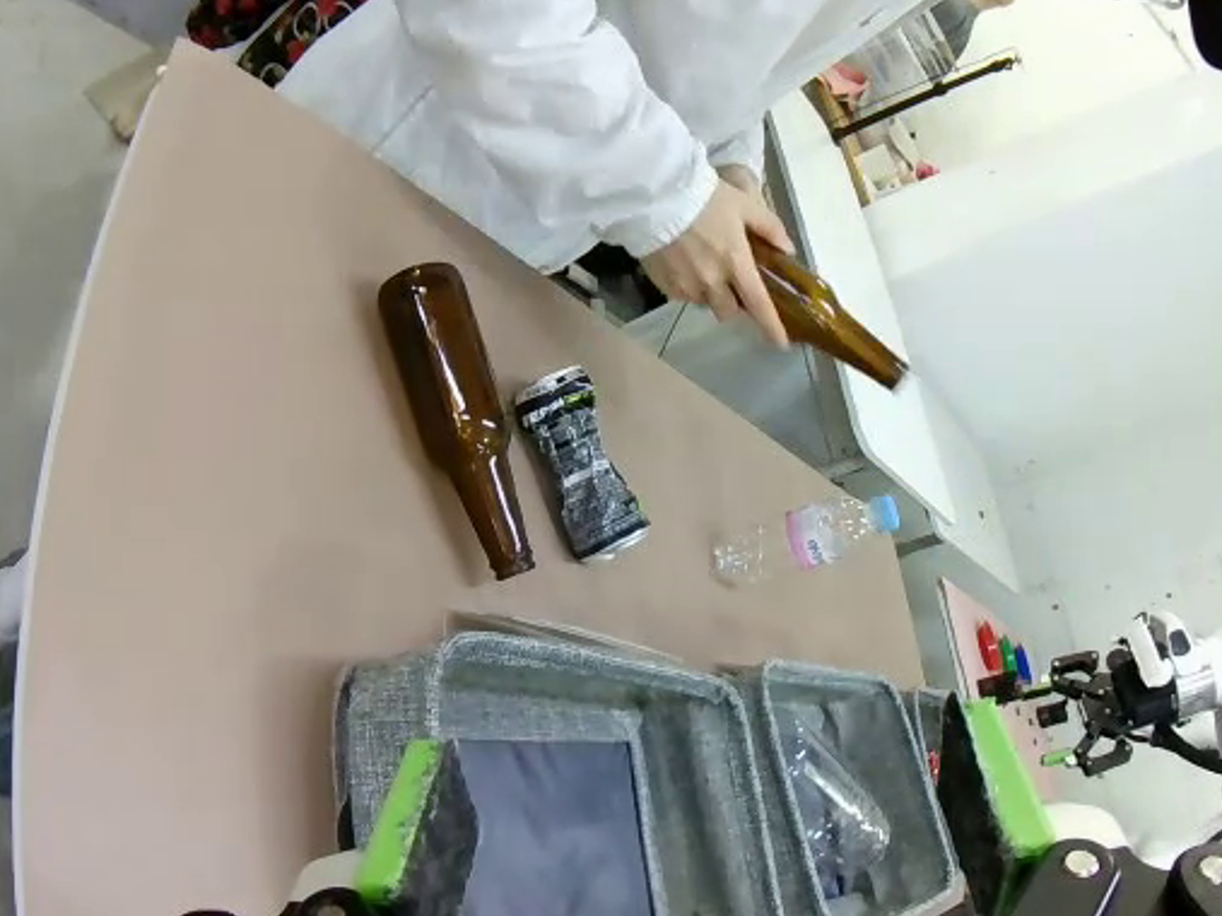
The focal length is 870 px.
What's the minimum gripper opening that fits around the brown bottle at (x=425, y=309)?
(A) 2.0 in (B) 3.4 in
(A)

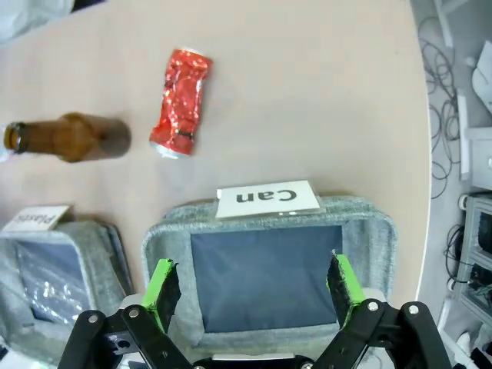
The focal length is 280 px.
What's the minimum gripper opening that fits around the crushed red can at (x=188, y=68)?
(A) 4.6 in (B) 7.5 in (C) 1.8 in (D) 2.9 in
(C)

